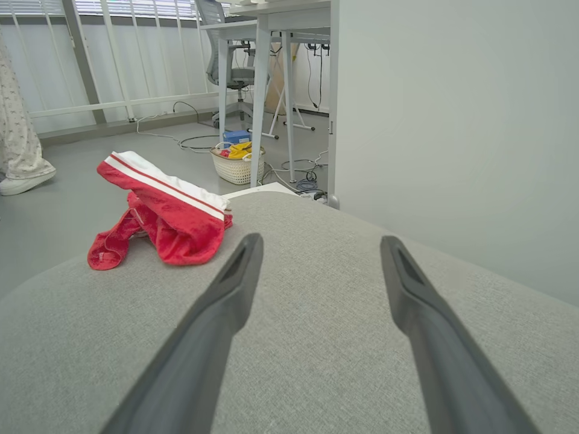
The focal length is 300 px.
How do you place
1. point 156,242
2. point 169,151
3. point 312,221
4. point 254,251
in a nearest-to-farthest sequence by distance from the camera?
point 254,251
point 156,242
point 312,221
point 169,151

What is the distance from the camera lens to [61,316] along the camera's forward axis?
1.160 ft

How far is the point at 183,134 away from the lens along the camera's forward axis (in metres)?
2.58

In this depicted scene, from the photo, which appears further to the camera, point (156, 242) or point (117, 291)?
point (156, 242)

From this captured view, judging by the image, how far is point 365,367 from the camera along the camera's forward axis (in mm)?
253

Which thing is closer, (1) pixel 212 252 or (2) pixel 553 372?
(2) pixel 553 372

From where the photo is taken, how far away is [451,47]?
19.41 inches

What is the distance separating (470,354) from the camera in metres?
0.06

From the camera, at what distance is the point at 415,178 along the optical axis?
637 millimetres

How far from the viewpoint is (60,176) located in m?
1.91

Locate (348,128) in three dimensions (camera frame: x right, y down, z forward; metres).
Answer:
(0.151, -0.225, 0.737)

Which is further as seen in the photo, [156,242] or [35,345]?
[156,242]

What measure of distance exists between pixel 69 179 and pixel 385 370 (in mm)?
2176

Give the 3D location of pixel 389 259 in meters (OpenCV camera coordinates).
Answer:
(0.033, 0.014, 0.095)

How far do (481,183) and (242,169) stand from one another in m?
1.19

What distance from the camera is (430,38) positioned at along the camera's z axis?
0.51 metres

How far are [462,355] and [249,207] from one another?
520mm

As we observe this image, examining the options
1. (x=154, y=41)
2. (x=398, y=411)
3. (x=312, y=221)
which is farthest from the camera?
(x=154, y=41)

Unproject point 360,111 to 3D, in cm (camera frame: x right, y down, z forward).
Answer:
(17.1, -25.2, 69.1)

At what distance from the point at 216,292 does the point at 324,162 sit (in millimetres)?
1844

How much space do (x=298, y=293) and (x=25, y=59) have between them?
292.2 centimetres

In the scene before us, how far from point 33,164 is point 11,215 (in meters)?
0.39

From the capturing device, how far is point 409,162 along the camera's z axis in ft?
2.09
